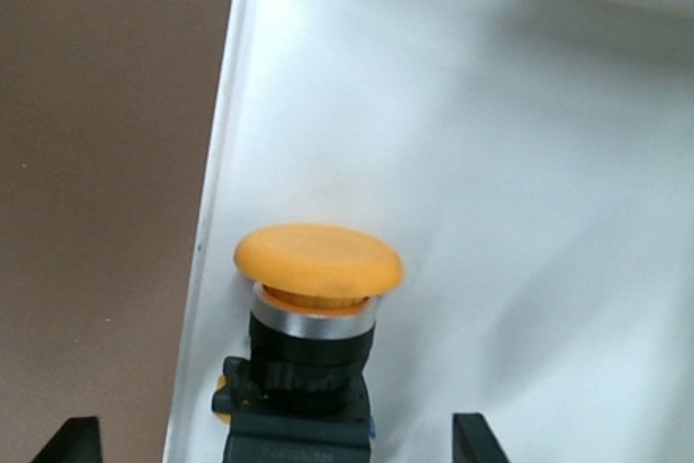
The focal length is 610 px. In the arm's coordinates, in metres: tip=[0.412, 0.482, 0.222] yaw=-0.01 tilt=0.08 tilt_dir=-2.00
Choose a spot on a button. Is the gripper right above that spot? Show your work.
Button: at (299, 376)
Where the gripper would land: (276, 427)
Error right in the picture ≈ 0.008 m
Error up in the picture ≈ 0.024 m
Picture right, in the arm's axes = (cos(yaw), sin(yaw)) = (cos(-0.01), sin(-0.01)) = (1.000, -0.010)
Picture up, in the arm's axes = (-sin(yaw), cos(yaw)) = (0.010, 1.000)
Move = error right × picture right + error up × picture up = 0.008 × (1.000, -0.010) + 0.024 × (0.010, 1.000) = (0.008, 0.024) m
New position = tip + move = (0.412, 0.482) + (0.008, 0.024) = (0.420, 0.506) m
Length of the move = √(0.008² + 0.024²) = 0.025 m
Lined up (within 0.02 m)? 0.025 ≥ 0.02, so no
